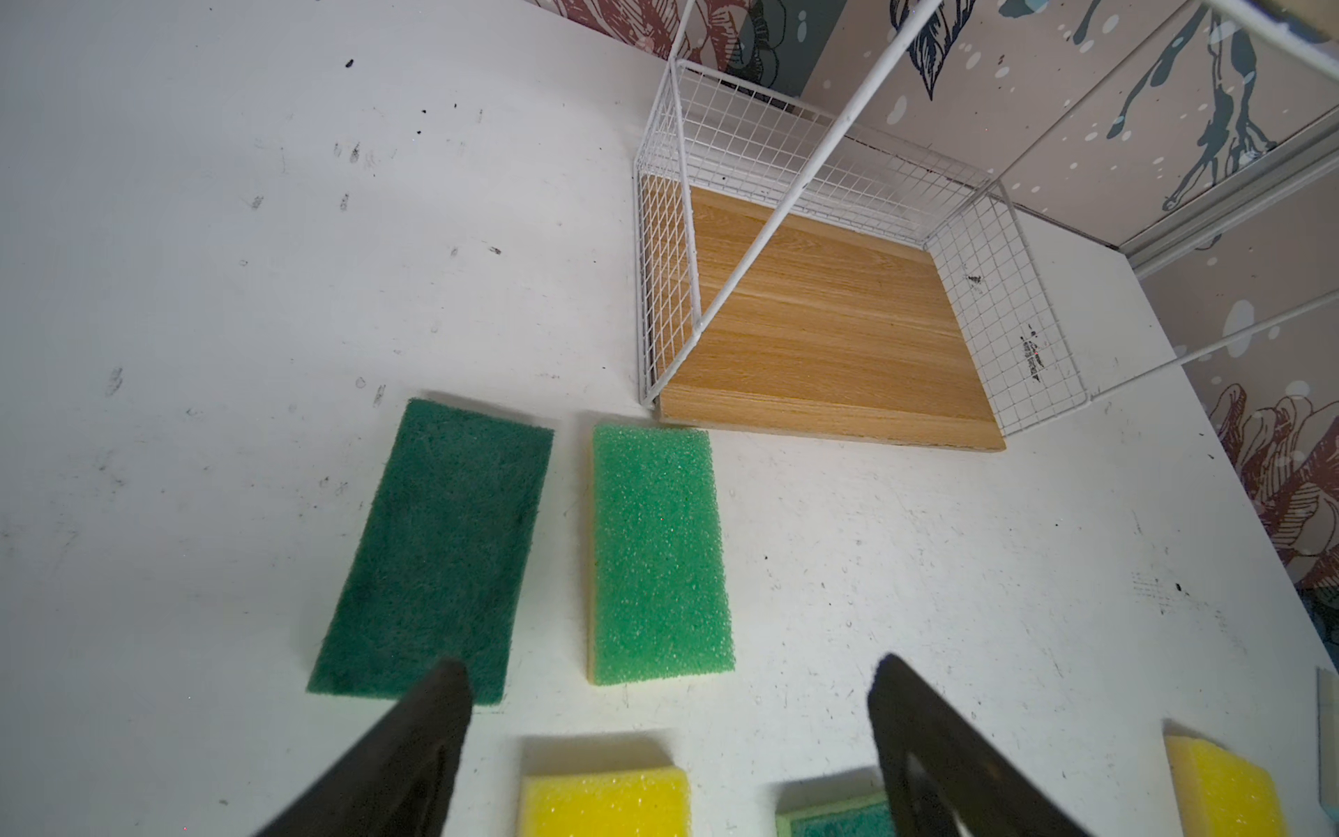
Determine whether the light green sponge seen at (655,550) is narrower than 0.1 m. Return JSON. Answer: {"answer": true}
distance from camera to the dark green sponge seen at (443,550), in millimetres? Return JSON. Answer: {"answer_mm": 199}
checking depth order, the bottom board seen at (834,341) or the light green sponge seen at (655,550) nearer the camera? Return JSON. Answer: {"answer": "light green sponge"}
